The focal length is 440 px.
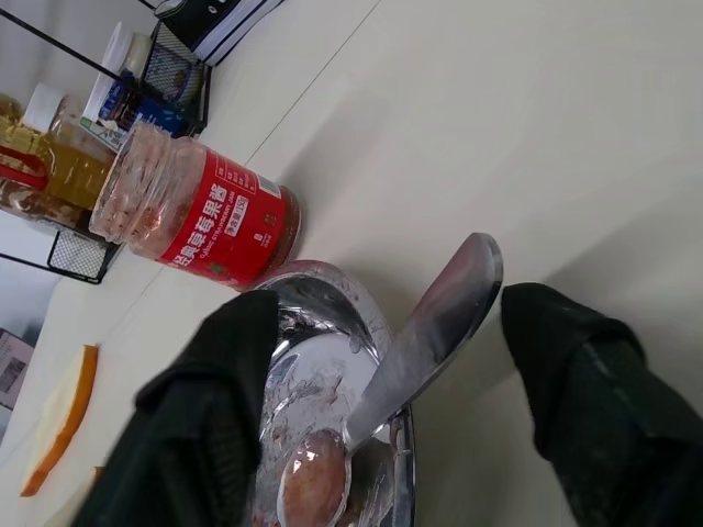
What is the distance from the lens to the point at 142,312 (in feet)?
1.220

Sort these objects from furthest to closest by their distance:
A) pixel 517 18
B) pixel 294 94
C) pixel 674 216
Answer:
pixel 294 94 > pixel 517 18 > pixel 674 216

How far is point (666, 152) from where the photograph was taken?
0.096 metres

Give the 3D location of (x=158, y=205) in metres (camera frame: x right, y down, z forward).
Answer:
(-0.076, -0.023, 0.174)

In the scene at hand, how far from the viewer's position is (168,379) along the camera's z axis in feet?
0.231

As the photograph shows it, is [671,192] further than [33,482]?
No

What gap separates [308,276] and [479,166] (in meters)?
0.066

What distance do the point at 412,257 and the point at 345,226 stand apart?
4.7 centimetres

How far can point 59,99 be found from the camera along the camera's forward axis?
476 mm

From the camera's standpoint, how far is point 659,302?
0.282 ft

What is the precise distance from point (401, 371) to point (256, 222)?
0.123 m

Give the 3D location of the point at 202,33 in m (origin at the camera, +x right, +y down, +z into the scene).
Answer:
(-0.155, -0.246, 0.458)

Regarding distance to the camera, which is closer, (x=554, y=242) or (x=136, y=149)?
(x=554, y=242)

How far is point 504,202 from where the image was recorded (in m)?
0.123

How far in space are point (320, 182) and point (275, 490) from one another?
13.6 cm

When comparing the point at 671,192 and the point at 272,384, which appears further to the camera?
the point at 272,384

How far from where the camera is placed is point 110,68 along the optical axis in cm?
46.7

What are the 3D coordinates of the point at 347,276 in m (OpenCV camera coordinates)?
(0.000, 0.004, 0.128)

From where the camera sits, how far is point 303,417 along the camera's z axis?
6.17 inches

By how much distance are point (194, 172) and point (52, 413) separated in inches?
16.35

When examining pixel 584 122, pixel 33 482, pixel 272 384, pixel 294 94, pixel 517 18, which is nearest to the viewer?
pixel 584 122

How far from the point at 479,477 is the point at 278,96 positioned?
10.97 inches

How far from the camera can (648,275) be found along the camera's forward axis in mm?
89
